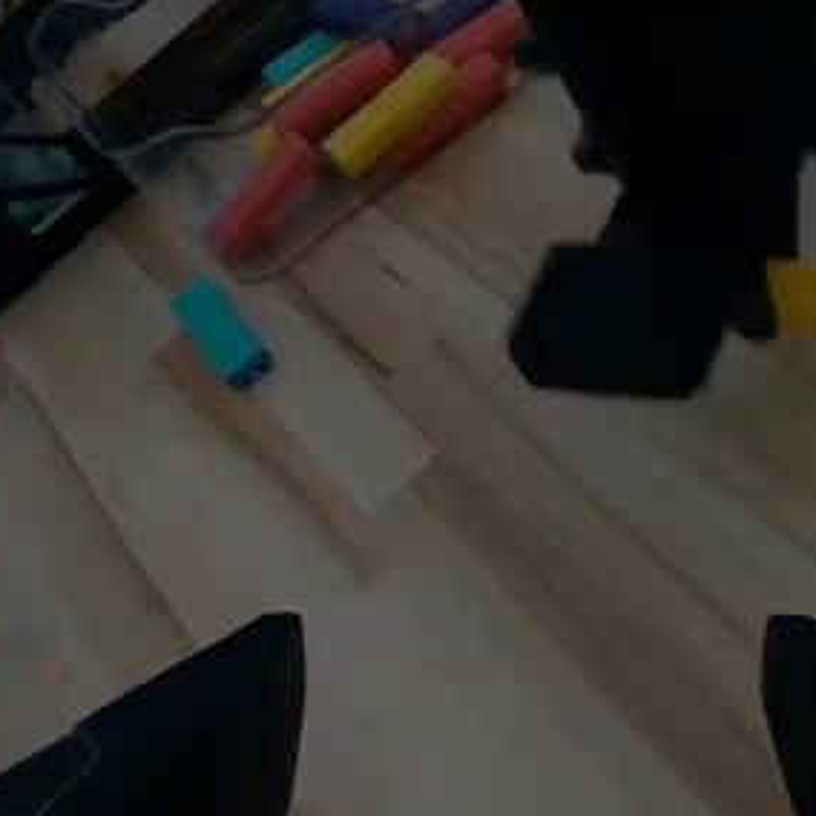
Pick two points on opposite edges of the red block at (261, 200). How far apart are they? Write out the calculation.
Physical span ≈ 7.2 cm
Endpoints: (223, 250), (306, 144)
Apparent span = √((306 − 223)² + (250 − 144)²) = 135 px
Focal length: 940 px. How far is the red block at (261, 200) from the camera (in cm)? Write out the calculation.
Depth = focal length × physical span / apparent span = 940 × 7.2 / 135 = 50.1 cm
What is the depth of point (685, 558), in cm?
34.8
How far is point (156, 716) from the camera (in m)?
0.078
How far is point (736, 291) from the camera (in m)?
0.288
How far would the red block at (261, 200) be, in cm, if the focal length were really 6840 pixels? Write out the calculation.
Depth = focal length × physical span / apparent span = 6840 × 7.2 / 135 = 364.8 cm
